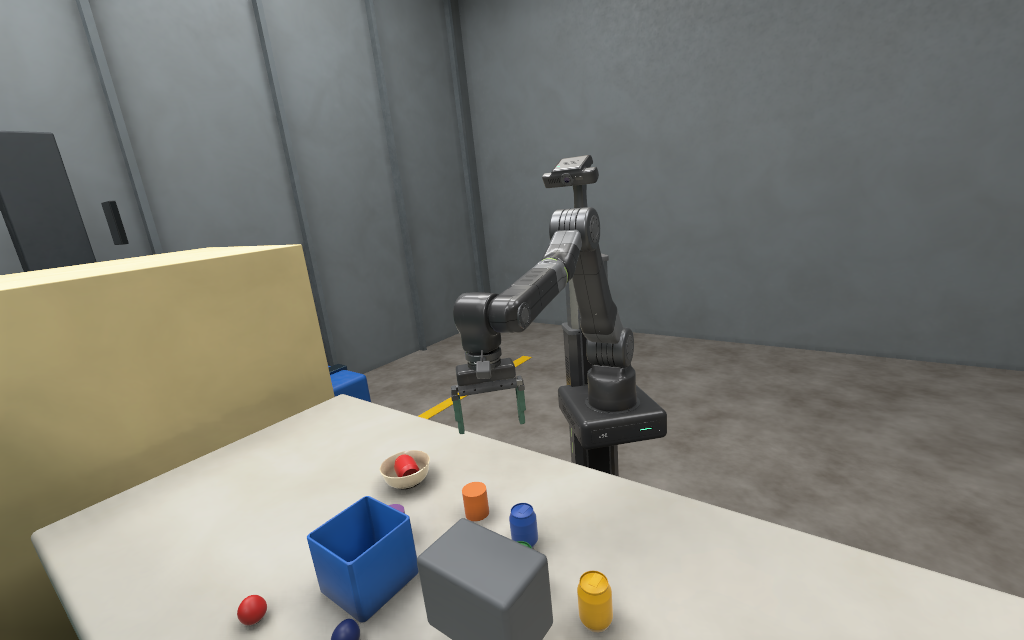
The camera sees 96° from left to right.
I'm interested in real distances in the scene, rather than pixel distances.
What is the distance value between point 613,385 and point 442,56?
4540 millimetres

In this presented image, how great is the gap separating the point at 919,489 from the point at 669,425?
1151mm

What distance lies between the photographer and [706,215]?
154.75 inches

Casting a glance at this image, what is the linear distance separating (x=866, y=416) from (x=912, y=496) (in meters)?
0.765

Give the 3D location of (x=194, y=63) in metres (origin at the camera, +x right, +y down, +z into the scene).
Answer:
(-2.068, -1.670, 2.989)

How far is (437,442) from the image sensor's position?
129.4 cm

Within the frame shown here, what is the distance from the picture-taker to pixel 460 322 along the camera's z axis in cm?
83.2

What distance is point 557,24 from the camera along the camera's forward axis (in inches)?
167.23

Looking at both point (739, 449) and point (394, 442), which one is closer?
point (394, 442)

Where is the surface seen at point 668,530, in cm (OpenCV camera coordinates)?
(30.1, 40.5, 88.3)

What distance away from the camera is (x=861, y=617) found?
678mm

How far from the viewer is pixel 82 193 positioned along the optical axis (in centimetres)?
261.0

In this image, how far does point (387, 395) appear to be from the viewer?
369.0 centimetres

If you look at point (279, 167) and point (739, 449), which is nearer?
point (739, 449)

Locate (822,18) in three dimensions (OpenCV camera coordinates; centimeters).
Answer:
(213.4, -207.2, 315.5)

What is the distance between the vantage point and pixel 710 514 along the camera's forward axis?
0.914 metres

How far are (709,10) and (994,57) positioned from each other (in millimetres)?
1771

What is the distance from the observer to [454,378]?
3.901m

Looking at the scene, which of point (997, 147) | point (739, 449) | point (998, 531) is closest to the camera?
point (998, 531)

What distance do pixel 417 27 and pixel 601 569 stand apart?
195.40 inches

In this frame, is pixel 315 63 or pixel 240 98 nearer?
pixel 240 98

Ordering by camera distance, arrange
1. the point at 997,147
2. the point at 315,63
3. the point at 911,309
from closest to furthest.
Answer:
1. the point at 997,147
2. the point at 911,309
3. the point at 315,63

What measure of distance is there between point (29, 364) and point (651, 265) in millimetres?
4110
